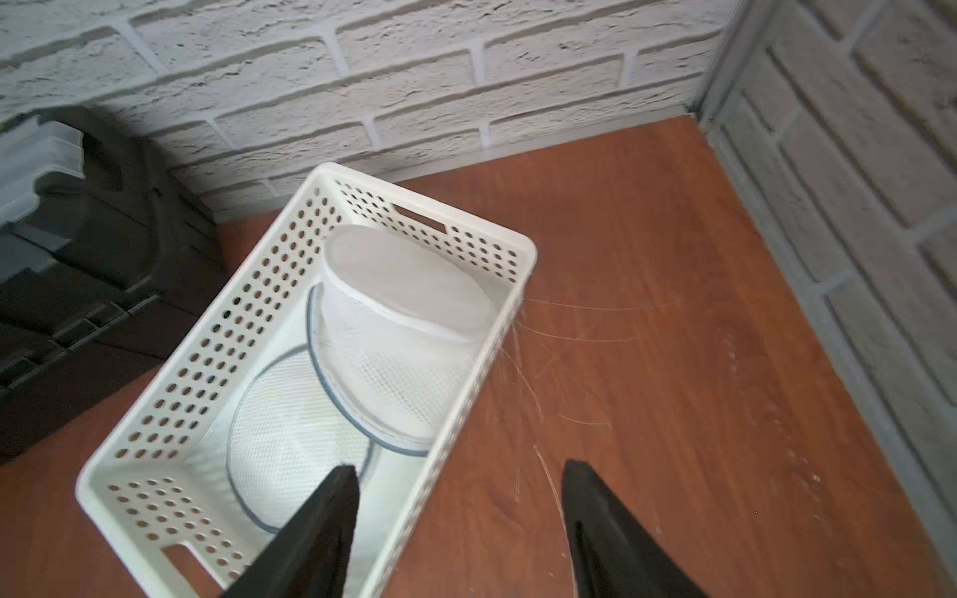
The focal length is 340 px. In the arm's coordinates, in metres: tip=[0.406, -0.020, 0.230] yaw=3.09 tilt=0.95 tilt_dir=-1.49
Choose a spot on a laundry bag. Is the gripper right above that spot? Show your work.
Laundry bag: at (399, 331)
Where the gripper would land: (507, 480)
Offset right in the image ≈ -0.074 m
Offset up in the image ≈ 0.096 m
Image right, in the arm's axes = (cos(yaw), sin(yaw)) = (cos(3.09), sin(3.09)) = (-0.999, 0.052)
Image up, in the arm's axes = (-sin(yaw), cos(yaw)) = (-0.052, -0.999)
Move = offset right × image right + offset up × image up = -0.074 × (-0.999, 0.052) + 0.096 × (-0.052, -0.999) = (0.069, -0.100) m
Target = tip + move = (0.406, -0.020) + (0.069, -0.100) = (0.475, -0.120) m
Distance to move = √(0.069² + (-0.100)²) = 0.121 m
Lined up (within 0.02 m)? 0.121 ≥ 0.02, so no
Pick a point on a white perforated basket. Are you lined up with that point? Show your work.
White perforated basket: at (206, 331)
Where the gripper would land: (507, 480)
Offset right in the image ≈ -0.269 m
Offset up in the image ≈ 0.112 m
Image right, in the arm's axes = (cos(yaw), sin(yaw)) = (cos(3.09), sin(3.09)) = (-0.999, 0.052)
Image up, in the arm's axes = (-sin(yaw), cos(yaw)) = (-0.052, -0.999)
Move = offset right × image right + offset up × image up = -0.269 × (-0.999, 0.052) + 0.112 × (-0.052, -0.999) = (0.263, -0.126) m
Target = tip + move = (0.406, -0.020) + (0.263, -0.126) = (0.669, -0.146) m
Distance to move = √(0.263² + (-0.126)²) = 0.292 m
Lined up (within 0.02 m)? 0.292 ≥ 0.02, so no
